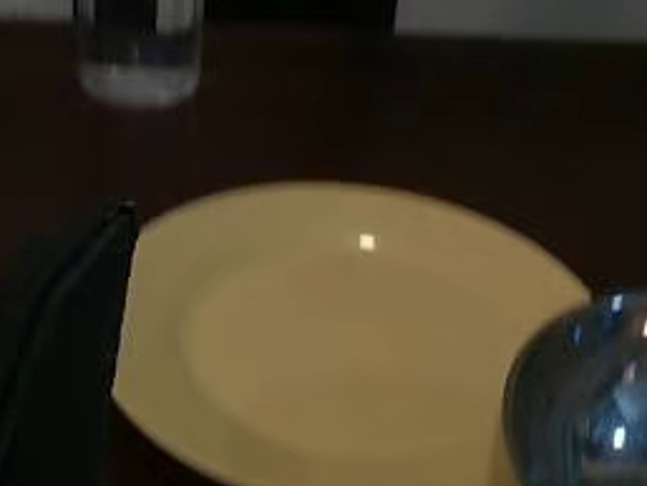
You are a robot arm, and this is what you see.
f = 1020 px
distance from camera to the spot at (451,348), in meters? 0.422
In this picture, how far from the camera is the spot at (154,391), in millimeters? 371
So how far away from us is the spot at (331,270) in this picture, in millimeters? 461
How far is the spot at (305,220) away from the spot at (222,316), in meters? 0.075
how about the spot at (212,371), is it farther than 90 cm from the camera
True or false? False.
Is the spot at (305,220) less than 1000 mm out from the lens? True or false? True.
